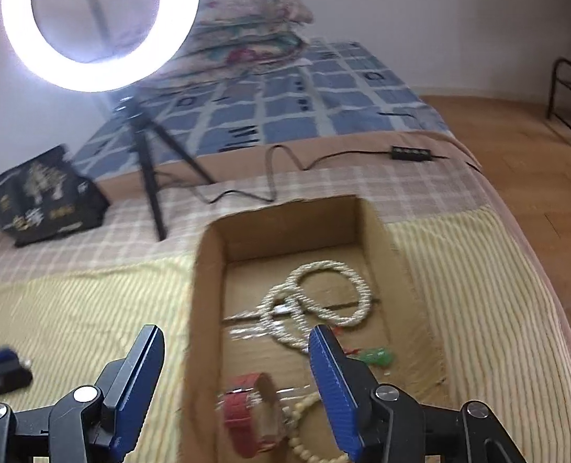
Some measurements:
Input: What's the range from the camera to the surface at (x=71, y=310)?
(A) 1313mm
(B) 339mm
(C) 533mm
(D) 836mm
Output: B
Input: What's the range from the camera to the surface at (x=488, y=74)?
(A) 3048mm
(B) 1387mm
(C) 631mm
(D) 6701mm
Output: B
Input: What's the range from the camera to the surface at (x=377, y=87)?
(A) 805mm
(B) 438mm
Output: A
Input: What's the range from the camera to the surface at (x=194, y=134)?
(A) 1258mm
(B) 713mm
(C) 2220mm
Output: B
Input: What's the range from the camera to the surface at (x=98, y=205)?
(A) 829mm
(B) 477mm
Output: B
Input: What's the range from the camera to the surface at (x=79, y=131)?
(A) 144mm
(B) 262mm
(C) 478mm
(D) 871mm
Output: D
